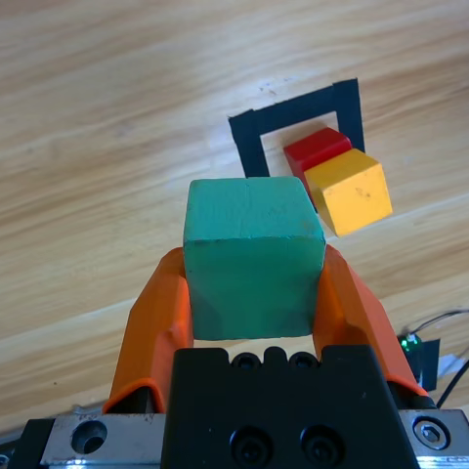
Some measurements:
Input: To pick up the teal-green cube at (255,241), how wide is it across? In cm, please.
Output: I'd put it at 4.0cm.
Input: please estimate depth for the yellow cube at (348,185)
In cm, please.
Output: Estimated at 24.2cm.
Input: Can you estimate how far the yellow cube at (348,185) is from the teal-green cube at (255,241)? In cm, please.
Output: The distance is about 15.6cm.
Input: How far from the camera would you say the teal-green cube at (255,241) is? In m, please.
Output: Estimated at 0.107m.
